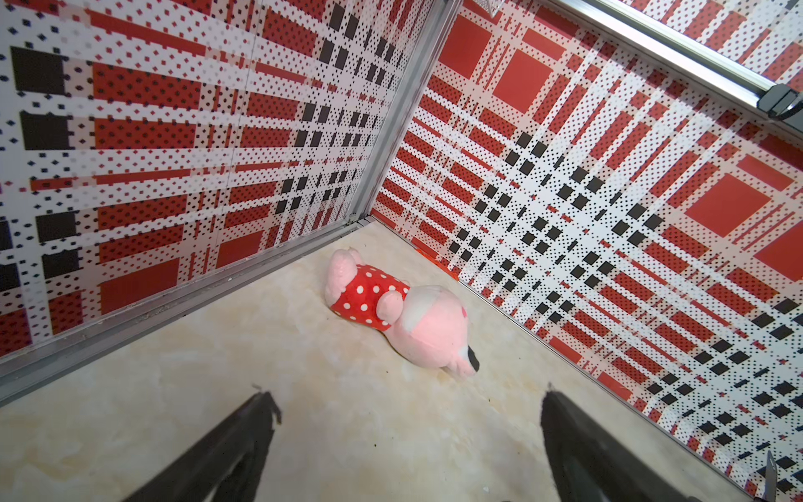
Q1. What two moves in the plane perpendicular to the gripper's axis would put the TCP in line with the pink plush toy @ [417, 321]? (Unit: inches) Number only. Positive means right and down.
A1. (0.6, 4.6)

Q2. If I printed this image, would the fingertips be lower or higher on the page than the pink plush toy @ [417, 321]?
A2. lower

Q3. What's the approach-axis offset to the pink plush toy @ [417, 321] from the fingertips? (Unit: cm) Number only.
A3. 18.0

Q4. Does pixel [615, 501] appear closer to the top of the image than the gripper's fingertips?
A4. no

